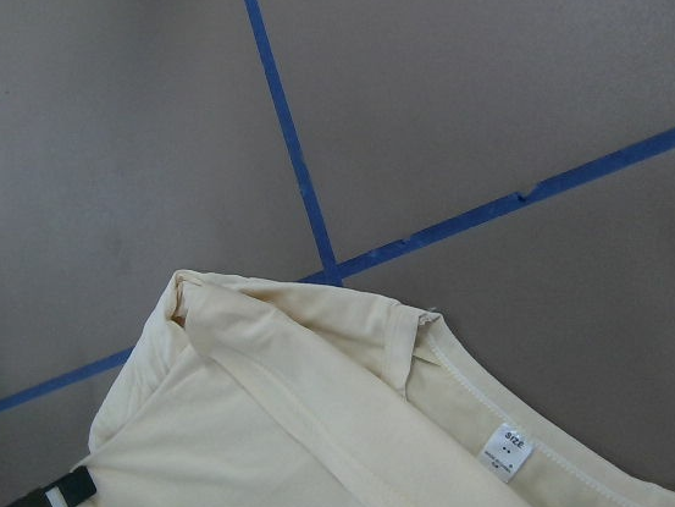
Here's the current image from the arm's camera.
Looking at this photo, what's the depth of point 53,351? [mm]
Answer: 480 mm
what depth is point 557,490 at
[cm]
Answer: 29 cm
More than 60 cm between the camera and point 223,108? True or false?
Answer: False
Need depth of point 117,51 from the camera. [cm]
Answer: 48 cm
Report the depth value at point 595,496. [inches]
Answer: 11 in
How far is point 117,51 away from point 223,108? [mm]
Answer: 134 mm
